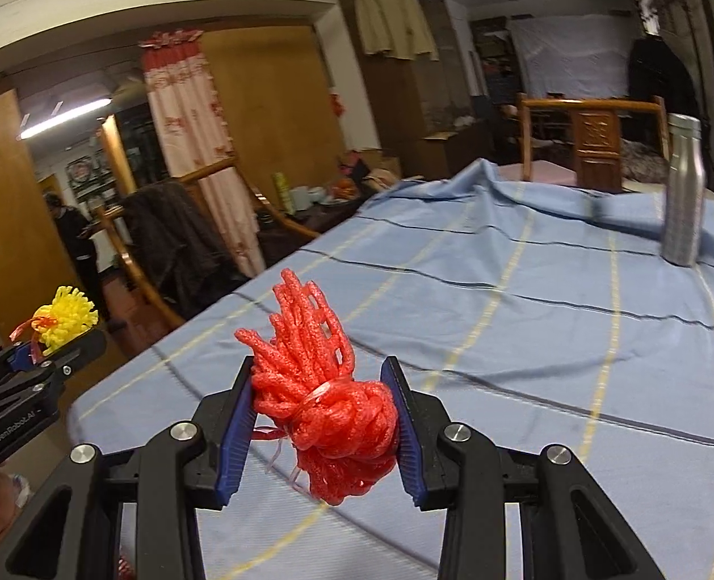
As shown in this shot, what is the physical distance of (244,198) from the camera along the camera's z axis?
76.82 inches

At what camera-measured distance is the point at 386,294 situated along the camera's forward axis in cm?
46.7

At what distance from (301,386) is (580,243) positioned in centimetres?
52.6

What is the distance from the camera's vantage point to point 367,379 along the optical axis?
340mm

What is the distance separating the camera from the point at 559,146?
2.761 meters

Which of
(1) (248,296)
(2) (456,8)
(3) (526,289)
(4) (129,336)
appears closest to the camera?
(3) (526,289)

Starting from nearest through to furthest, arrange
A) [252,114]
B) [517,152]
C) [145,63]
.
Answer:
[145,63]
[252,114]
[517,152]

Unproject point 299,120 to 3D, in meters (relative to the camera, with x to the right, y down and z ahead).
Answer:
(-0.384, -1.189, 2.221)

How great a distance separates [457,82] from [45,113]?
3.462 metres

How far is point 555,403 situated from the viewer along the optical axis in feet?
0.837

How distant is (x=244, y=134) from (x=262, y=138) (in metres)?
0.137

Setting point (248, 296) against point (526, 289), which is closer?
point (526, 289)

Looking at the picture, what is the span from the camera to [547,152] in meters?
2.710

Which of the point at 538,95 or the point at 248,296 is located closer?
the point at 248,296

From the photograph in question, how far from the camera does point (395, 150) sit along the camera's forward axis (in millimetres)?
2409

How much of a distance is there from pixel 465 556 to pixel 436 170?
2468 millimetres

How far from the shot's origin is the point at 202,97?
1.609m

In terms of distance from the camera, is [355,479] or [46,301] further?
[46,301]

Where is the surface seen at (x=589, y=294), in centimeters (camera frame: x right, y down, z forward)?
(28.9, 0.8, 36.3)

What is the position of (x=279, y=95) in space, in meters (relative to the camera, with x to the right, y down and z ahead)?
(-0.497, -1.311, 2.050)

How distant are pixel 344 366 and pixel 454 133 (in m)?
2.556

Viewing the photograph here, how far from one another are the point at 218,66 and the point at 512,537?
2296 mm

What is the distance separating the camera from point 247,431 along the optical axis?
0.092 meters
